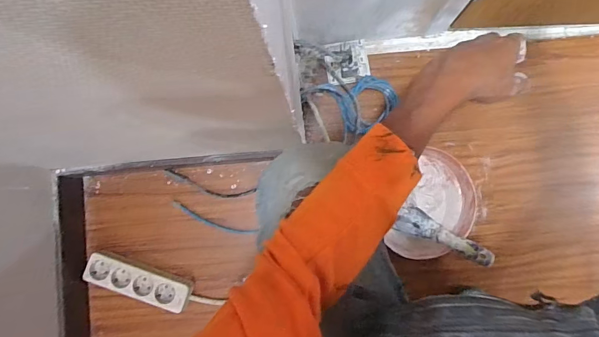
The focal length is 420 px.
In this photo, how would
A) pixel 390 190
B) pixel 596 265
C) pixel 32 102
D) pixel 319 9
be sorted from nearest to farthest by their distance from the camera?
pixel 390 190
pixel 32 102
pixel 319 9
pixel 596 265

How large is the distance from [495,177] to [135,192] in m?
0.722

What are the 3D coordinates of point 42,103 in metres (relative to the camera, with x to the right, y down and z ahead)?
(-0.369, -0.094, 0.620)

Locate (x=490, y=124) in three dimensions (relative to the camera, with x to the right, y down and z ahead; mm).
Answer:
(389, -89, 826)

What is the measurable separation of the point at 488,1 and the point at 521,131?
0.286m

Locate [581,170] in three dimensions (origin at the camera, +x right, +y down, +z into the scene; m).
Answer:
(0.576, 0.004, 0.821)

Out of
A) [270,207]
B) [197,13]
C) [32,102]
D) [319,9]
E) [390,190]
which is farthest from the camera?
[319,9]

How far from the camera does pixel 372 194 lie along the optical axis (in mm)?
379

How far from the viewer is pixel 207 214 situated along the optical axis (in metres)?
0.842

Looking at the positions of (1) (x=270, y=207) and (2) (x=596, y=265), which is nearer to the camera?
(1) (x=270, y=207)

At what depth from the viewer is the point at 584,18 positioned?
2.549 ft

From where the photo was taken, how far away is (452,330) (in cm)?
37.9

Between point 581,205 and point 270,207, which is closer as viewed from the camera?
point 270,207

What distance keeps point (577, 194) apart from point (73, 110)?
3.135 ft

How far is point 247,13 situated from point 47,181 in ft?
2.307

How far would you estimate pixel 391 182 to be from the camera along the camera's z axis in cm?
38.5

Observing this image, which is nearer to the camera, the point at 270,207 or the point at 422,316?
the point at 422,316

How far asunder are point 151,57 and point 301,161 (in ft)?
0.856

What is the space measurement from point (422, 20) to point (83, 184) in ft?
2.389

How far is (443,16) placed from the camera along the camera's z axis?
0.743 m

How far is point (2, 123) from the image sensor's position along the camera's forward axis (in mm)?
564

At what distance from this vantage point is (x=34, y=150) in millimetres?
683

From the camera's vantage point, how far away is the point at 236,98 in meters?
0.344
